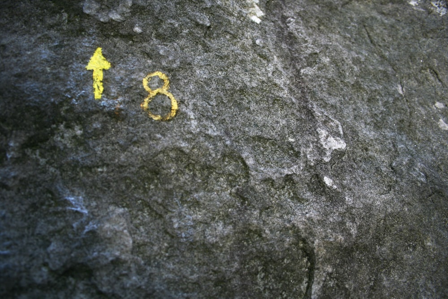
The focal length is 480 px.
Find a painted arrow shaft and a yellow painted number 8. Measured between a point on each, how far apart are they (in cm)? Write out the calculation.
Painted arrow shaft: at (97, 71), depth: about 90.8 cm
Yellow painted number 8: at (158, 92), depth: about 92.6 cm
Difference across the image: about 11.9 cm
Depth difference = 92.6 - 90.8 = 1.8 cm
Total distance = sqrt(difference across the image^2 + depth difference^2) = sqrt(11.9^2 + 1.8^2) = 12.0 cm
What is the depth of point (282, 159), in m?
0.95
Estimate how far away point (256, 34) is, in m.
1.03
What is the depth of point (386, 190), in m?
0.99
